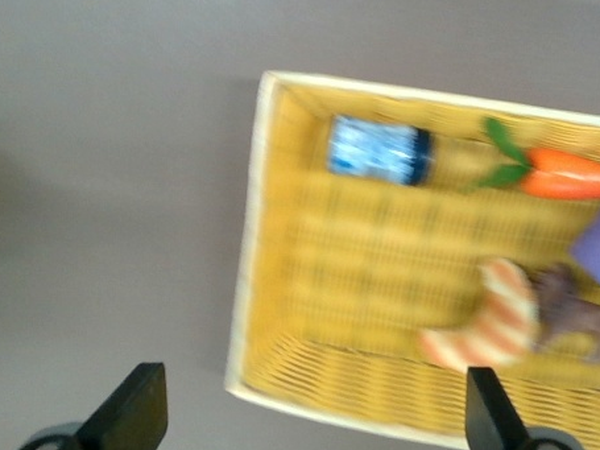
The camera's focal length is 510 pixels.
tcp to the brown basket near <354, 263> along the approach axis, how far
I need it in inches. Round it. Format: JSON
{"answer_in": 12}
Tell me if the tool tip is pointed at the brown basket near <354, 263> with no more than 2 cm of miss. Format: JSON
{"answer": false}
